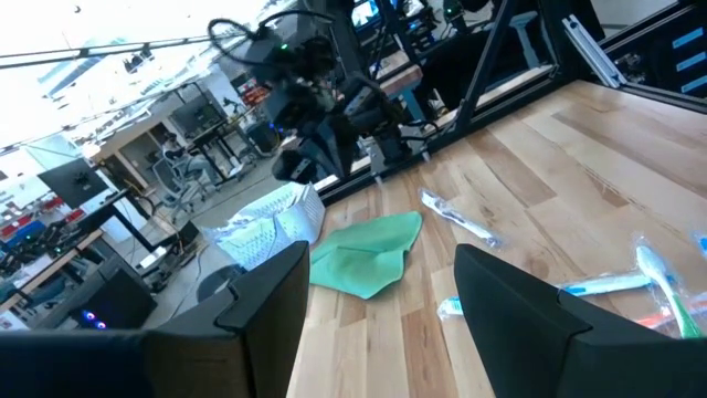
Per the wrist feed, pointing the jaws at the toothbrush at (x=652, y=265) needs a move down.
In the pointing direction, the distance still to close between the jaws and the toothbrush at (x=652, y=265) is 146 mm.
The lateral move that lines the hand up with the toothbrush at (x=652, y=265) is 220 mm to the right.
